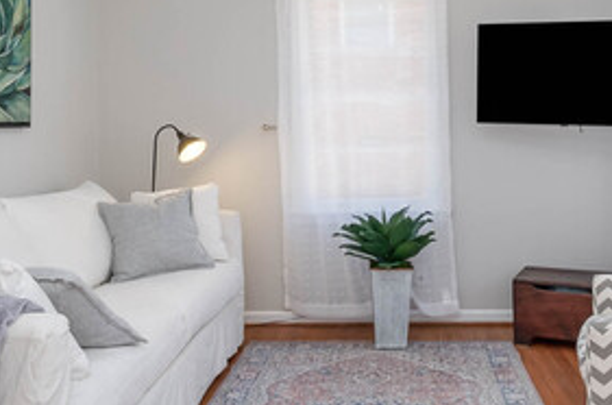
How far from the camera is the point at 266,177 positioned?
4.48 meters

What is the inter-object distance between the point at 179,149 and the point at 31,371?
89.5 inches

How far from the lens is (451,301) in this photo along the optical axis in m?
4.35

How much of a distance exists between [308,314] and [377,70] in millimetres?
1533

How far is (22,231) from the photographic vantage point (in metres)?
3.09

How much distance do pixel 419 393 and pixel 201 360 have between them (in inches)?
38.8

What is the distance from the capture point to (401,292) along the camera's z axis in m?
4.00

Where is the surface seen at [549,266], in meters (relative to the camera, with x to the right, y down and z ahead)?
(1.48, 0.38, 4.33)

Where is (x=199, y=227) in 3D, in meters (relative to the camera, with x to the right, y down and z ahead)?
(-0.54, 0.12, 3.82)

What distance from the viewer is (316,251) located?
4.44m

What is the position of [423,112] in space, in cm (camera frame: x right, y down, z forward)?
(71, -55, 426)

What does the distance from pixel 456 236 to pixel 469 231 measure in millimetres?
84

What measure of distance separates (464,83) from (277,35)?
1169mm

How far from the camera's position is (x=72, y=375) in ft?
7.06

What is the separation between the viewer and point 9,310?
188cm

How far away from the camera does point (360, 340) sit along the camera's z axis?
13.7ft

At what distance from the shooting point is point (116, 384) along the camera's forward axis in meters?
2.29

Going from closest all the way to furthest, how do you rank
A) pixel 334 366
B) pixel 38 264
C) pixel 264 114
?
pixel 38 264
pixel 334 366
pixel 264 114

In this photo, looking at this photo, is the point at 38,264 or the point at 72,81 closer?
the point at 38,264

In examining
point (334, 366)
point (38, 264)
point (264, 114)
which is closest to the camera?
point (38, 264)

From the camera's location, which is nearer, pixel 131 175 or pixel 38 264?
pixel 38 264

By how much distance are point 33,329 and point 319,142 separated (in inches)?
106
